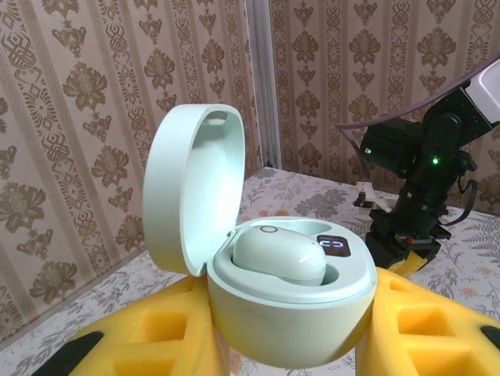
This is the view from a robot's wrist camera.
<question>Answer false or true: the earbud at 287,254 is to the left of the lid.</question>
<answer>False.</answer>
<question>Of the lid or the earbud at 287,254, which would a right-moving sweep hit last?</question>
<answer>The earbud.</answer>
